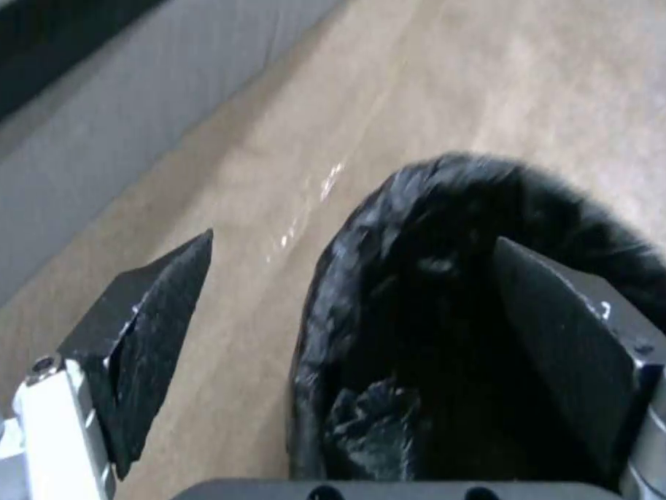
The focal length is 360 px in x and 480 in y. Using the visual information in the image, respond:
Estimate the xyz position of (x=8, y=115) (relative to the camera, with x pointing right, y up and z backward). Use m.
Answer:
(-0.239, 0.074, -0.253)

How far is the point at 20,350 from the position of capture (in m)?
0.378

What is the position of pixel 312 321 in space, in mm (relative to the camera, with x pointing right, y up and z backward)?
(-10, -26, -171)

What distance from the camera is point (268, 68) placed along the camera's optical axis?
2.003 ft

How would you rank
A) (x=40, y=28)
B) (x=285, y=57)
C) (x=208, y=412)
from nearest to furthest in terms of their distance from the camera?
(x=40, y=28) → (x=208, y=412) → (x=285, y=57)

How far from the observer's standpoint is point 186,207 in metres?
0.476

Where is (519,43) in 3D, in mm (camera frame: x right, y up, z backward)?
(431, 358, -813)

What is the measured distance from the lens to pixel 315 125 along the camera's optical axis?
58.4cm

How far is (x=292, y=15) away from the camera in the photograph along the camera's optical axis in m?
0.561

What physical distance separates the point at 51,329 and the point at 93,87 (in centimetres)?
21.7

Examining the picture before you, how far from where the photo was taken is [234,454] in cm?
37.6

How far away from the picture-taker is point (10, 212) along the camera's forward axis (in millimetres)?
313

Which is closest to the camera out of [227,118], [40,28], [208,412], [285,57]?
[40,28]

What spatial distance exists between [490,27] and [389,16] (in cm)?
25.3

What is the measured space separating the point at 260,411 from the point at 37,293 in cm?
28.2

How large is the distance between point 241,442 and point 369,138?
0.404m

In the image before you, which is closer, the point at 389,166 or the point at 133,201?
the point at 133,201

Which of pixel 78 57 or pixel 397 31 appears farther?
pixel 397 31

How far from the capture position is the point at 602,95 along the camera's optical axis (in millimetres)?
792

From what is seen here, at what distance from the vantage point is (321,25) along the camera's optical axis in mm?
685

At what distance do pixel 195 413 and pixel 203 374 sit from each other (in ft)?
0.108

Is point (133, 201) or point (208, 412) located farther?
point (133, 201)

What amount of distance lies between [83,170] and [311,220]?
27.6 centimetres
